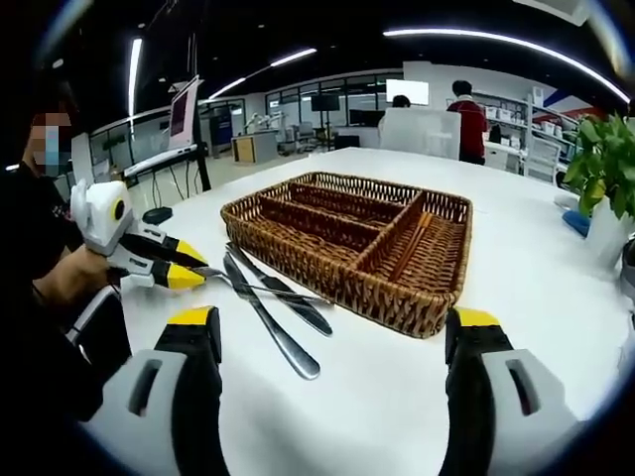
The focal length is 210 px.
So how far away from us is the brown wicker tray located at (397, 305) in this picture?
I'd say 15.9 centimetres.
Measure the brown wicker tray located at (397, 305) to the slim silver utensil located at (268, 290), straight line.
Somewhere around 14.2 centimetres.
The white table located at (377, 397) closer than 4.6 centimetres to the lens?
Nope
Depth of the surface at (431, 259) from the viewer?
I'd estimate 25.0 centimetres.
What's the distance from my viewpoint to the surface at (324, 205)?
Depth: 40.0 centimetres.
How far back from the lens is the surface at (206, 107)?
473.0 centimetres.
